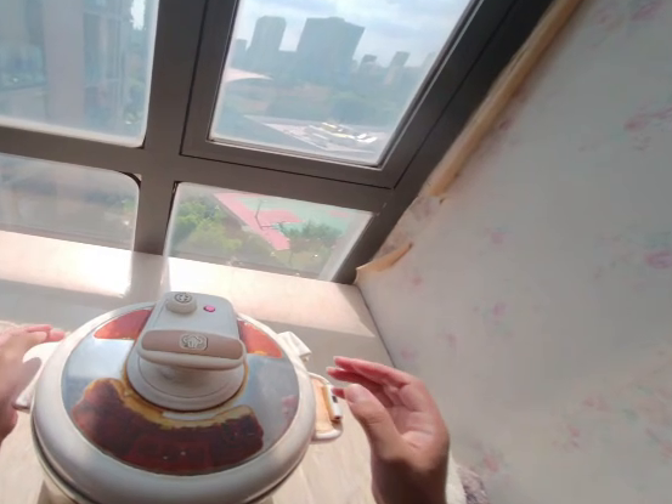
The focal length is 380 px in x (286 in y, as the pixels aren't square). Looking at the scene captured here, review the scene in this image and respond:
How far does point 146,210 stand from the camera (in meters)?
0.776

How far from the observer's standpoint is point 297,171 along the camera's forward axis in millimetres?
784

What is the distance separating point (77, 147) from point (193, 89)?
1.080ft

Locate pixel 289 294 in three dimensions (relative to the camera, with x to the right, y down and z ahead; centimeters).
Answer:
(-10.5, 13.0, 87.6)

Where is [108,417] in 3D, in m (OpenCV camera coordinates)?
(-0.171, 0.172, 0.256)

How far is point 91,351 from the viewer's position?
0.998 ft

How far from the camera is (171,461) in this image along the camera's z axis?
0.827 feet

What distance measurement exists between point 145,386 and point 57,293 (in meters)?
0.467

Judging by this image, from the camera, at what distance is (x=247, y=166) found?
76.1 cm

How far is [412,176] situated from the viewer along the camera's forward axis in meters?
0.844

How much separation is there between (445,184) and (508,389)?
1.406ft

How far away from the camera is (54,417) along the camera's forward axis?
0.799ft

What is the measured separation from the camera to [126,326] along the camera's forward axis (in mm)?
346

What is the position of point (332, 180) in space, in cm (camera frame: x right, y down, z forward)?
(-1.1, -19.7, 81.8)

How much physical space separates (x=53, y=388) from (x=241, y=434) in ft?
0.536

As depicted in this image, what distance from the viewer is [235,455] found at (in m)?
0.277
